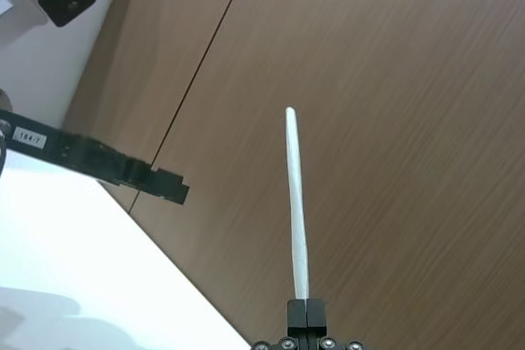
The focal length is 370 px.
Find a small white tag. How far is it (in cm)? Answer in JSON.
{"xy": [34, 137], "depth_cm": 25.5}
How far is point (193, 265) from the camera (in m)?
0.65
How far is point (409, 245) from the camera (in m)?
0.46
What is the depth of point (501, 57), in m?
0.41
